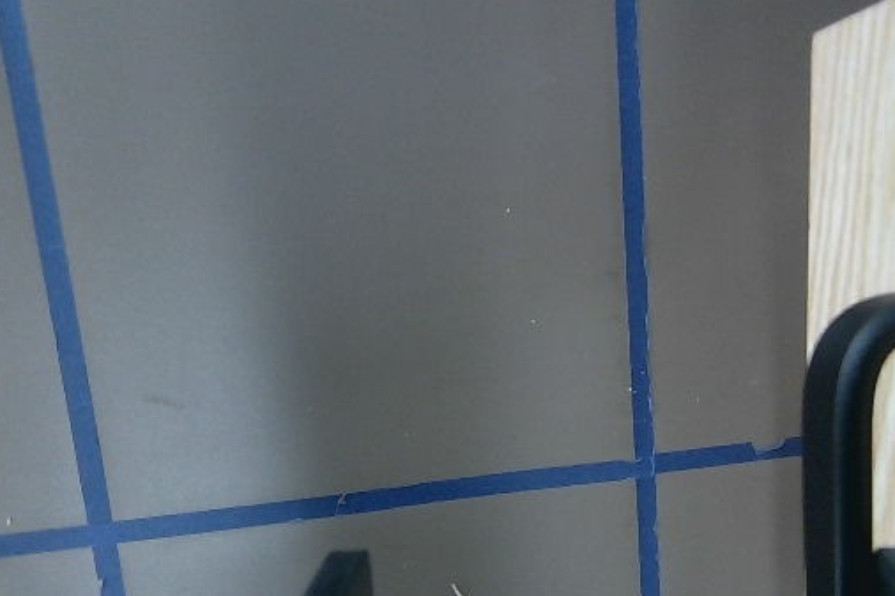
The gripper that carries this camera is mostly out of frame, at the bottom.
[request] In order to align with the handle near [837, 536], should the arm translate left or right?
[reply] right
